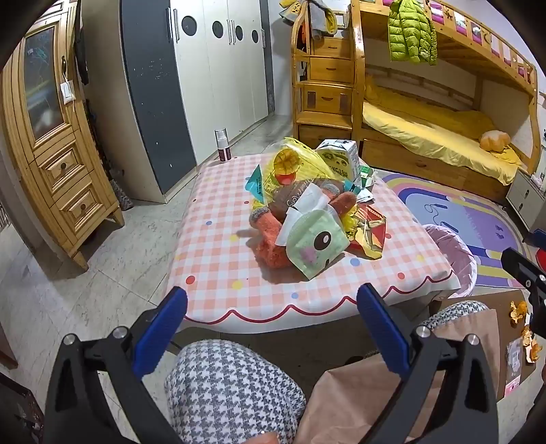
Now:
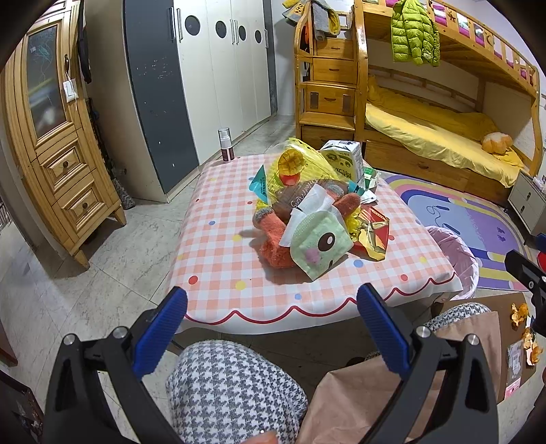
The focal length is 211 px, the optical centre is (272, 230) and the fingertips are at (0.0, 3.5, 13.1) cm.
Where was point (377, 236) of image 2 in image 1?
[374, 234]
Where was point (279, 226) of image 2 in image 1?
[275, 225]
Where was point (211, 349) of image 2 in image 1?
[208, 348]
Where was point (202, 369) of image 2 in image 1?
[200, 368]
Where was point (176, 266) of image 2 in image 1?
[174, 266]
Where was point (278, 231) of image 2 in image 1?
[274, 231]
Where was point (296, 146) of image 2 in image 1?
[292, 146]
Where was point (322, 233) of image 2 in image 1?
[318, 232]
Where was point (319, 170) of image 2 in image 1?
[315, 169]
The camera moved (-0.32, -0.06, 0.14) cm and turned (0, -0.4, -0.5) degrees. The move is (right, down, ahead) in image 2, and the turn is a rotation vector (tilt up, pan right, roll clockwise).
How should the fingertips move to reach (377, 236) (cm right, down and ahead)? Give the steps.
In image 1: (374, 234)
Lens distortion: small
With the camera's turn undone = (374, 234) rotated by (0, 0.4, 0.5) degrees = (376, 235)
Shift in x = 376 - 377 = -1 px, too small to triangulate
Depth by eye ~ 29.1 cm
Right of the camera ~ 16.0 cm
Down from the camera ~ 0.8 cm
Offset = (right, down, depth) - fingertips = (16.0, 0.8, 29.1) - (0.0, 3.5, 13.1) = (16.0, -2.7, 16.0) cm
Between the fingers? no
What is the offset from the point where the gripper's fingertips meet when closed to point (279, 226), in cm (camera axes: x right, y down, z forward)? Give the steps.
In image 1: (275, 225)
Lens distortion: small
With the camera's turn undone = (275, 225) rotated by (0, 0.4, 0.5) degrees = (277, 225)
Shift in x = 277 - 279 = -2 px, too small to triangulate
Depth by eye ~ 27.5 cm
Right of the camera = (x - centre x) * depth / focal length = (279 - 272) * 27.5 / 211 = 0.9 cm
Down from the camera = (y - centre y) * depth / focal length = (226 - 230) * 27.5 / 211 = -0.5 cm
Offset = (right, down, depth) - fingertips = (0.9, -0.5, 27.5) - (0.0, 3.5, 13.1) = (0.9, -4.0, 14.4) cm
Between the fingers? no
